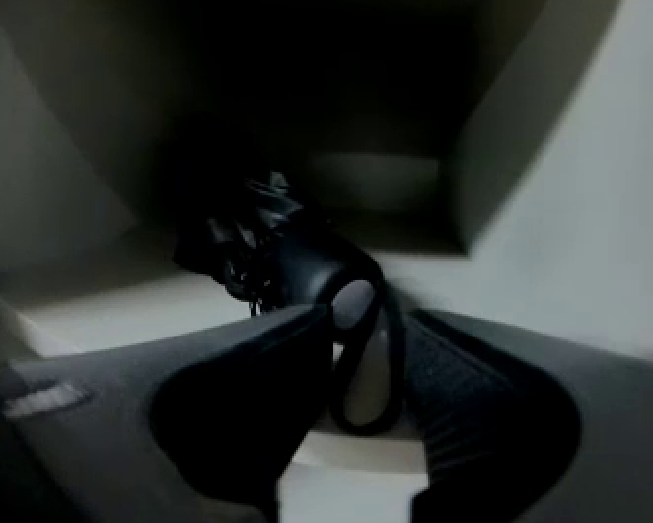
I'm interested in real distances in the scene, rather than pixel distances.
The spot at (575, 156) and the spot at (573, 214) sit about 2.4 cm from each other.
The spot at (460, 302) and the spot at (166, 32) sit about 32.3 cm from each other.
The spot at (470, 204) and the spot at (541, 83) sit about 14.0 cm from each other.
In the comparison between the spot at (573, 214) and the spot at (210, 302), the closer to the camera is the spot at (573, 214).
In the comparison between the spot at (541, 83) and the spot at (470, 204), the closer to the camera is the spot at (541, 83).
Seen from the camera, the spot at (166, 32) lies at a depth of 20.3 cm.
